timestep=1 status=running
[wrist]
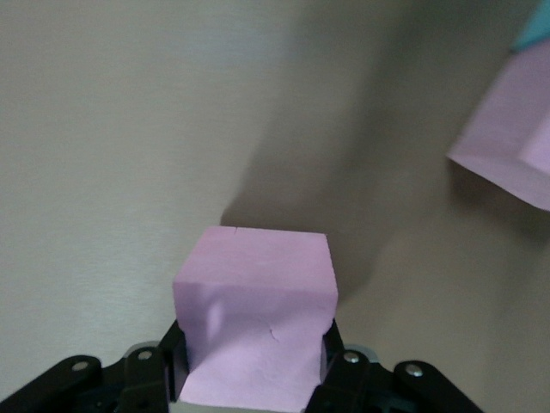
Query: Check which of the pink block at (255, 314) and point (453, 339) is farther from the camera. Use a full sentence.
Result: In this photo, of the pink block at (255, 314) and point (453, 339), the more distant one is point (453, 339).
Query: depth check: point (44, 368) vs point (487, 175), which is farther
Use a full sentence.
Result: Of point (44, 368) and point (487, 175), the more remote from the camera is point (44, 368).
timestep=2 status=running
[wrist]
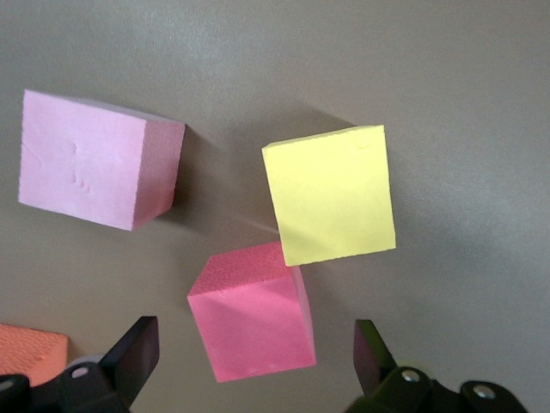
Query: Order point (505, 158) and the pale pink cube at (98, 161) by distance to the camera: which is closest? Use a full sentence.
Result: In this photo, of point (505, 158) and the pale pink cube at (98, 161), the one closer to the camera is the pale pink cube at (98, 161).
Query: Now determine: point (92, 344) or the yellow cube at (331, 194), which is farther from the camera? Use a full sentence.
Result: Of point (92, 344) and the yellow cube at (331, 194), the one with the larger depth is point (92, 344).
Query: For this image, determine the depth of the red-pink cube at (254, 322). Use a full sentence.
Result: The estimated depth of the red-pink cube at (254, 322) from the camera is 18.8 centimeters.
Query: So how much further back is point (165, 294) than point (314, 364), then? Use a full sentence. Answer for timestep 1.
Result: Relative to the camera, point (165, 294) is deeper than point (314, 364) by 6.5 centimeters.
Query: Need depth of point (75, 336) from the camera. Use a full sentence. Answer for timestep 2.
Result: The distance between the camera and point (75, 336) comes out to 26.5 centimeters.
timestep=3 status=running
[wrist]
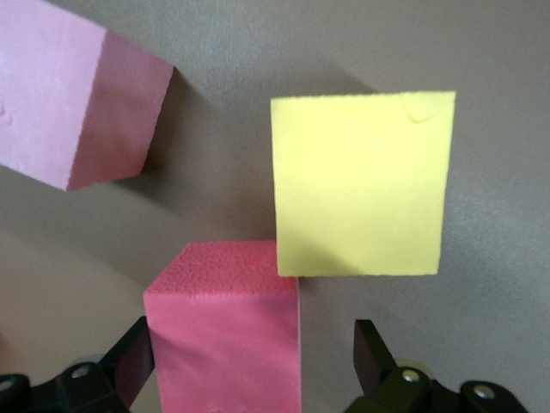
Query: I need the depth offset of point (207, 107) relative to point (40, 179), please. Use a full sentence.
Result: The depth of point (207, 107) exceeds that of point (40, 179) by 4.9 centimeters.
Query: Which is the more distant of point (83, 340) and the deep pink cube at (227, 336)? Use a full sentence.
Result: Out of point (83, 340) and the deep pink cube at (227, 336), the one further from the camera is point (83, 340).
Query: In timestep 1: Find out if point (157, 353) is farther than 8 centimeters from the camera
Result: Yes
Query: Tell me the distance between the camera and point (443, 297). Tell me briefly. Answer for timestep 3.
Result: Point (443, 297) has a depth from the camera of 18.7 centimeters.
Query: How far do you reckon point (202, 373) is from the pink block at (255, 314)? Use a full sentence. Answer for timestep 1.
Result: The vector from point (202, 373) to the pink block at (255, 314) has a length of 3.6 centimeters.
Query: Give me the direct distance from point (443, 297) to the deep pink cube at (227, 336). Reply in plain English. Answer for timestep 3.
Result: Straight-line distance, point (443, 297) to the deep pink cube at (227, 336): 12.5 centimeters.
